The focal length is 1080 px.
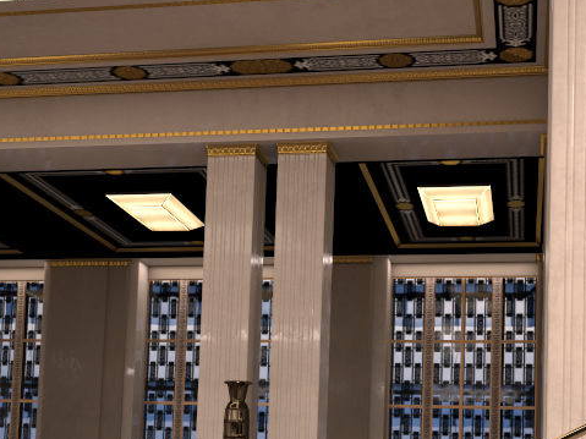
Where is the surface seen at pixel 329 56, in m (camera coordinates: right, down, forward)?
(0.50, -2.12, 15.05)

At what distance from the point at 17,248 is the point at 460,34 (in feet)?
38.2

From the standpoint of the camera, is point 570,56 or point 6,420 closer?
point 570,56

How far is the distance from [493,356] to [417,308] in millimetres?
1846

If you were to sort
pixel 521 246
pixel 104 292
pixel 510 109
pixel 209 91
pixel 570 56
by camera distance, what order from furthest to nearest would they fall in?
1. pixel 104 292
2. pixel 521 246
3. pixel 209 91
4. pixel 510 109
5. pixel 570 56

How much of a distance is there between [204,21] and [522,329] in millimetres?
10309

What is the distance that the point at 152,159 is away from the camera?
54.7ft

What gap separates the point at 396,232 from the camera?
20.8m

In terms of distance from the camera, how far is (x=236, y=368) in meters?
15.0

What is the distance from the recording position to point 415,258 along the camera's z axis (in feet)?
72.3

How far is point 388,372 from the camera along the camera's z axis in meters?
21.9

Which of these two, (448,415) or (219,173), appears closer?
(219,173)

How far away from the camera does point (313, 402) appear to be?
14645mm

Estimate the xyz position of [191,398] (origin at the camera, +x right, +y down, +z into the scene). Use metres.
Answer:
(-2.16, 3.75, 22.65)

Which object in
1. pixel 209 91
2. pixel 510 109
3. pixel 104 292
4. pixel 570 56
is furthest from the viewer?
pixel 104 292

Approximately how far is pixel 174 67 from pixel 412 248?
7.69 m

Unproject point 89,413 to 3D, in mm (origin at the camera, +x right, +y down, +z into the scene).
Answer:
(-4262, 4034, 22336)

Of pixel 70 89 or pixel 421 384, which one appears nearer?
pixel 70 89

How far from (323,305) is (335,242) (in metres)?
5.98

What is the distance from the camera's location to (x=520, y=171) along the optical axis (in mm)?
17000

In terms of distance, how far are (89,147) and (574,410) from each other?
1018cm

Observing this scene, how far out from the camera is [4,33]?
1500 centimetres

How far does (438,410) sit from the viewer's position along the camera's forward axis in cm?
2150
